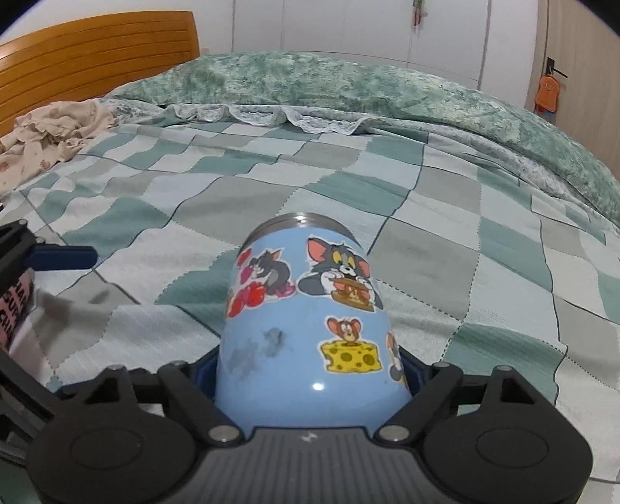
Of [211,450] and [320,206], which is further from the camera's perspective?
[320,206]

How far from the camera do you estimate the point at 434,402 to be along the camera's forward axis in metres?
0.064

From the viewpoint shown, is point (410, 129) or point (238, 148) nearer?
point (238, 148)

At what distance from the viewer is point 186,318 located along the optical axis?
17.4 cm

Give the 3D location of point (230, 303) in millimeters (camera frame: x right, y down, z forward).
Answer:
(-31, 20, 107)

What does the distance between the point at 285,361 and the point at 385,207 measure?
0.853ft

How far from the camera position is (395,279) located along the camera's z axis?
0.719 feet

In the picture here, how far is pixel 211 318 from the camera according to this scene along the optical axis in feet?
0.586

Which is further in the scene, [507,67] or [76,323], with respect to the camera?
[507,67]

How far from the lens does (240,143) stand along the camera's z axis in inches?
18.62

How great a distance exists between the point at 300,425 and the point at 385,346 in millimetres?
38

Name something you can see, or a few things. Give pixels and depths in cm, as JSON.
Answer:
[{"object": "bed", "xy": [446, 216], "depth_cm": 30.9}, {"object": "cup", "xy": [306, 310], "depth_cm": 8.8}]

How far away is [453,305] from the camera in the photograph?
198mm

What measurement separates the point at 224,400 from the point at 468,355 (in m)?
0.159

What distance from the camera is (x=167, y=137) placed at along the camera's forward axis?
0.512 meters

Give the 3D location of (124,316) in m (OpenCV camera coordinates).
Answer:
(-0.129, 0.041, 0.167)

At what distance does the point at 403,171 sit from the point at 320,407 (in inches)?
15.55

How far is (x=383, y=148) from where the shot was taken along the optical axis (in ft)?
1.538
